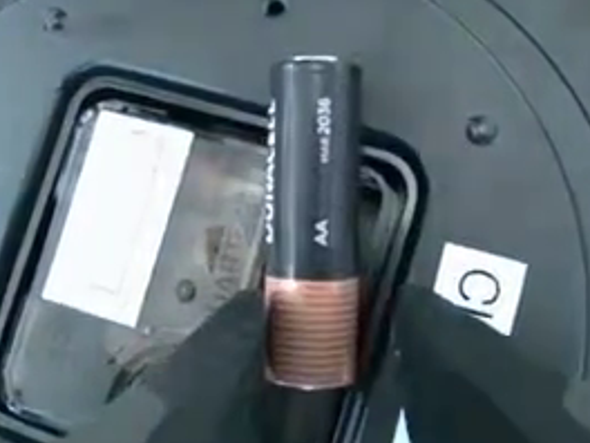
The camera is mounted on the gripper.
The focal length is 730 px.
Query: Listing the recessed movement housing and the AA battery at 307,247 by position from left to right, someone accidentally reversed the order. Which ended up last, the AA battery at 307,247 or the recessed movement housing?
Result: the recessed movement housing
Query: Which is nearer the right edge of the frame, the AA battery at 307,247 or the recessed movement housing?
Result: the AA battery
